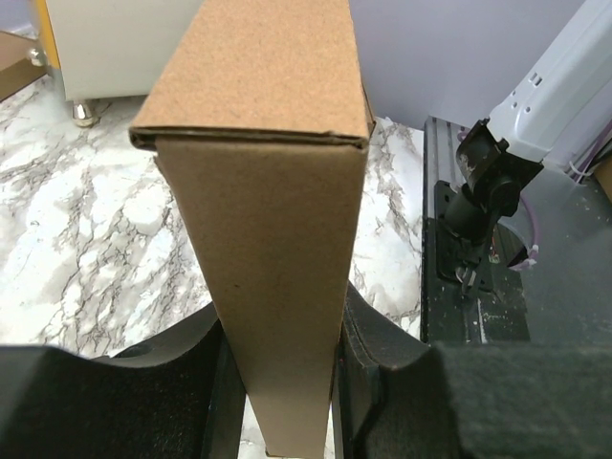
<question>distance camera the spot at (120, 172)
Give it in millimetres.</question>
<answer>457</answer>
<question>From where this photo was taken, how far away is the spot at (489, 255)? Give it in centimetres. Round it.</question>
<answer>50</answer>
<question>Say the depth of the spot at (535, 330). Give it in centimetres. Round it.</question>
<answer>43</answer>
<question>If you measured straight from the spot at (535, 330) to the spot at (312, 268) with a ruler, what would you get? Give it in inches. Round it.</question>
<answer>18</answer>
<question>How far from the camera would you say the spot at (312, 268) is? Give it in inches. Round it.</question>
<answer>3</answer>
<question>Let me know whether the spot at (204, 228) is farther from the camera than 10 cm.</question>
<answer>no</answer>
